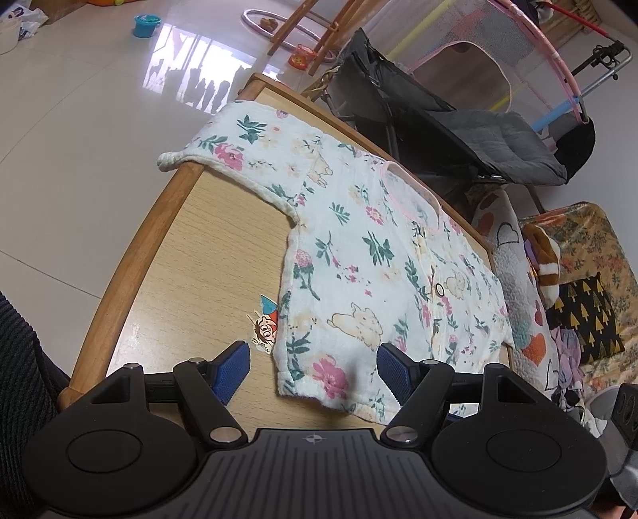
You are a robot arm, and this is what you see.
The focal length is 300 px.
- the table located at (199,260) compared to the quilt located at (518,279), nearer: The table
- the cartoon sticker located at (264,325) distance from lens: 17.7 cm
- point (553,130) distance from lens: 103.2 cm
- depth of the shirt located at (379,260): 26.1 cm
- viewer distance to point (371,258): 25.6 cm
